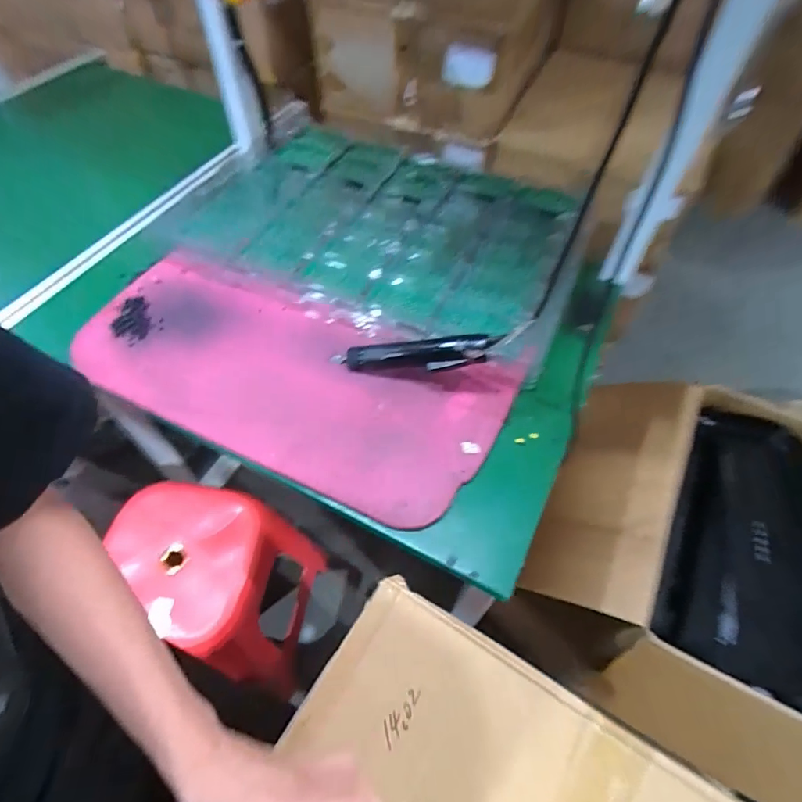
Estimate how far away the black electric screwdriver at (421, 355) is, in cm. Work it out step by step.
Opposite edges: (340, 360), (498, 342)
True size across the line of sight ≈ 21.5 cm
Size in pixels = sqrt((498 - 340)^2 + (360 - 342)^2) = 159 px
Focal length ≈ 480 px
Distance from the camera = focal length * true size / size in pixels = 480 * 21.5 / 159 = 64.9 cm
